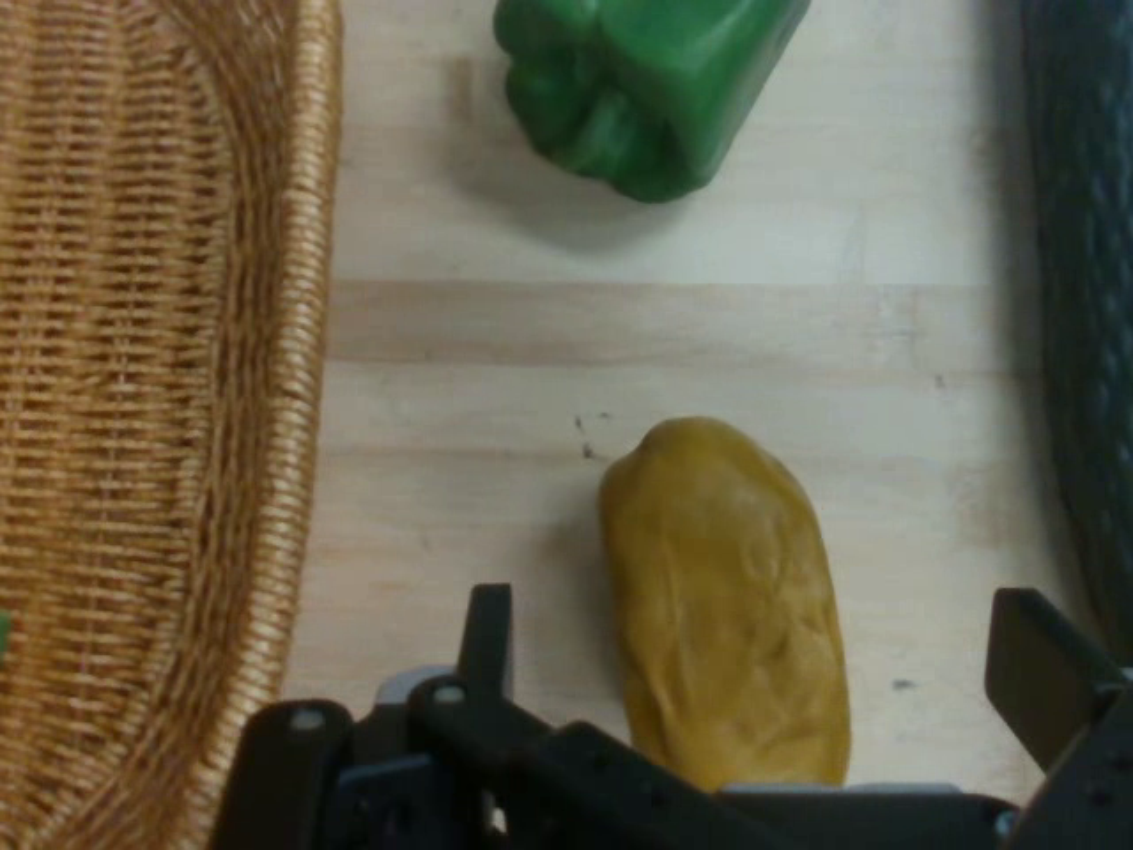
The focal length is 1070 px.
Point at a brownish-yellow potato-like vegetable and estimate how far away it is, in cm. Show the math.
Pixel: (730, 633)
Edges: (618, 620), (832, 591)
Size in pixels = sqrt((832 - 618)^2 + (620 - 591)^2) = 216 px
Actual size ≈ 4.5 cm
Distance from the camera = focal length * actual size / size in pixels = 1070 * 4.5 / 216 = 22.3 cm
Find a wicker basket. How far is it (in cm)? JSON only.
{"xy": [170, 124], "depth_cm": 30.9}
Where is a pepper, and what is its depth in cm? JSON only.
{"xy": [634, 92], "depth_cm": 26.0}
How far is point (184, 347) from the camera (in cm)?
29.3
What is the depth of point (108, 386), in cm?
29.1
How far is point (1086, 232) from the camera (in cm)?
26.9
